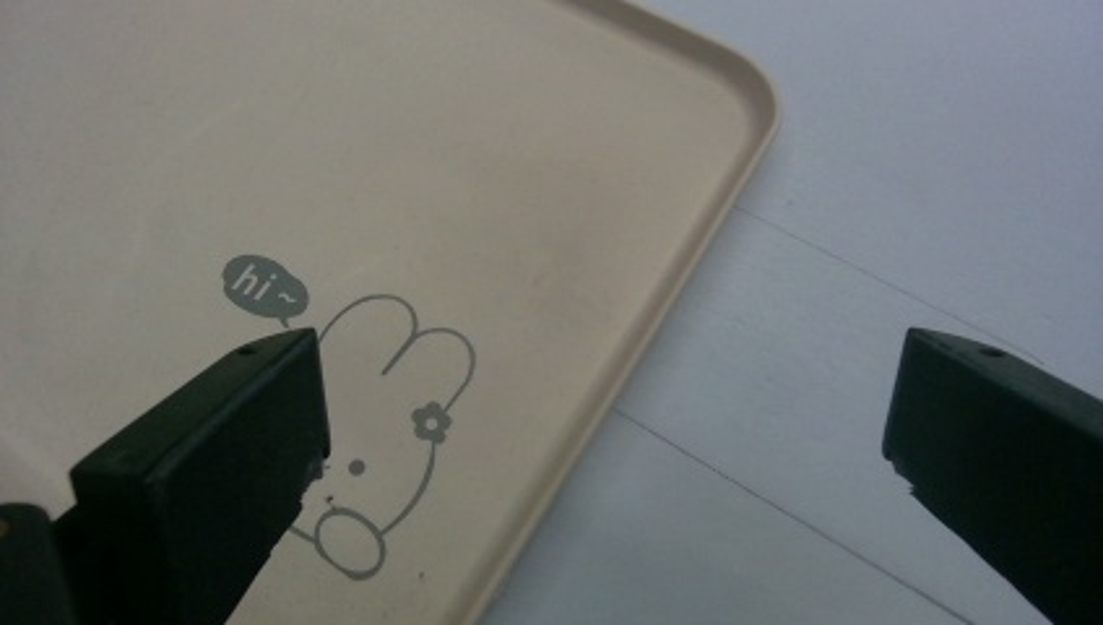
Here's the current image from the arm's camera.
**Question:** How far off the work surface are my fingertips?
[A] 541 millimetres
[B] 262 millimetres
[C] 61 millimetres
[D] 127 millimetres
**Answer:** C

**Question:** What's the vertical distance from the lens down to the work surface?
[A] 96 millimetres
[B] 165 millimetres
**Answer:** B

